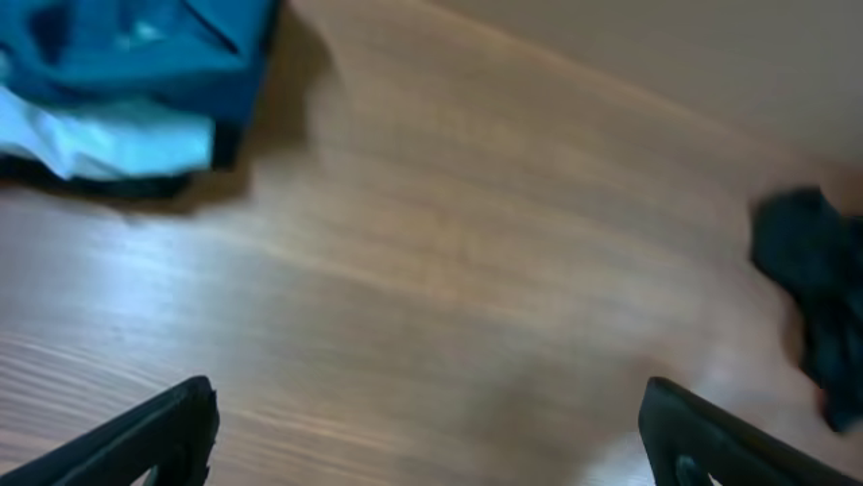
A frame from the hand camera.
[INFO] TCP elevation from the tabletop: 35.3 centimeters.
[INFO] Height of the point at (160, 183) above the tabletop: 4.6 centimeters.
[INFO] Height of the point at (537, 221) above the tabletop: 0.0 centimeters.
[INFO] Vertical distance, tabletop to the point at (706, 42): 10.4 centimeters.
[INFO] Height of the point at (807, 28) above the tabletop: 16.7 centimeters.
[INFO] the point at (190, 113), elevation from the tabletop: 7.9 centimeters.
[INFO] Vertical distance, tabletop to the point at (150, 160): 7.3 centimeters.
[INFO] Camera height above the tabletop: 45.1 centimeters.
